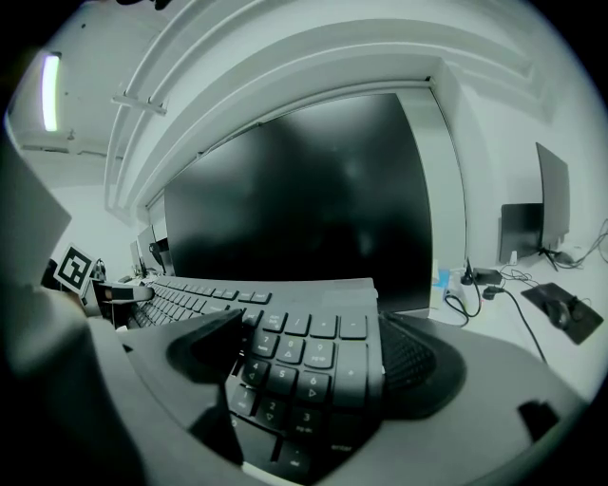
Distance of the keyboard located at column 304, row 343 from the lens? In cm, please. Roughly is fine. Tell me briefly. 7 centimetres.
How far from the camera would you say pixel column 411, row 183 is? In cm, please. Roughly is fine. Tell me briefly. 15 centimetres, roughly.
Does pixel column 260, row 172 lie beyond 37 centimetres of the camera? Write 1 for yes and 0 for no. 0
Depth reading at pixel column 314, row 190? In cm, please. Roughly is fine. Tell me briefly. 18 centimetres.
